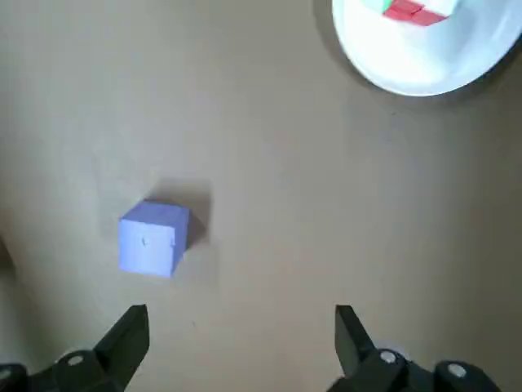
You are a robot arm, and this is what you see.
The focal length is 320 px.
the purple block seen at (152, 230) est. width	7.4 centimetres
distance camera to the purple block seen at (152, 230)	32.3 centimetres
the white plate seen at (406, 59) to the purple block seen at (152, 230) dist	30.9 centimetres
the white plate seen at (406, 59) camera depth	31.3 centimetres
